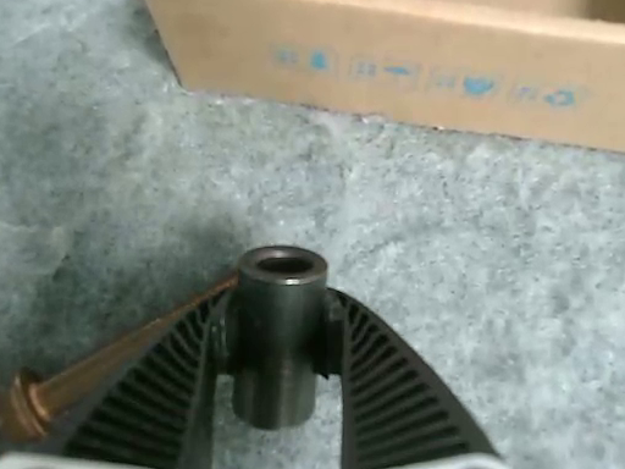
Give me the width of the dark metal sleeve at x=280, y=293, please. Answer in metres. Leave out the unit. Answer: 0.018
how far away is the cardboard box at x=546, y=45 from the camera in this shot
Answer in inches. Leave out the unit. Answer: 5.2
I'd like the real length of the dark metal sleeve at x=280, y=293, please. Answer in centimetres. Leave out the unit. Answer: 3.9
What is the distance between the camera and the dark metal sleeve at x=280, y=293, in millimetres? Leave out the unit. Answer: 111
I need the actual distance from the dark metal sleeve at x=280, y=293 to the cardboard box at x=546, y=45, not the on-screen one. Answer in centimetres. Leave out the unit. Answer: 8.6
